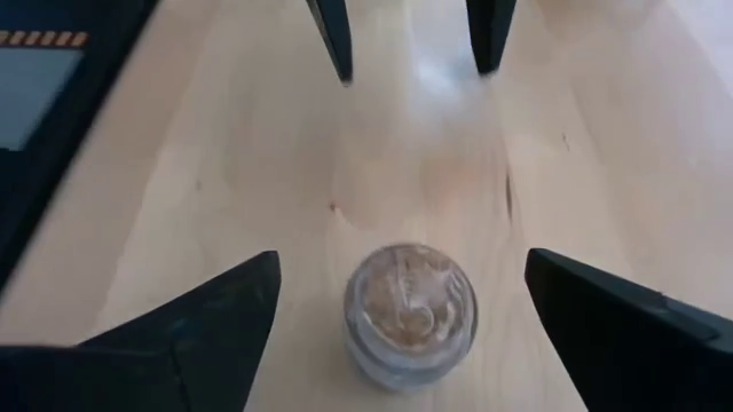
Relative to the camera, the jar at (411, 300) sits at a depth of 10.6 centimeters.
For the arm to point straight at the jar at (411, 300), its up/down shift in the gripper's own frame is 0.6 centimeters down.
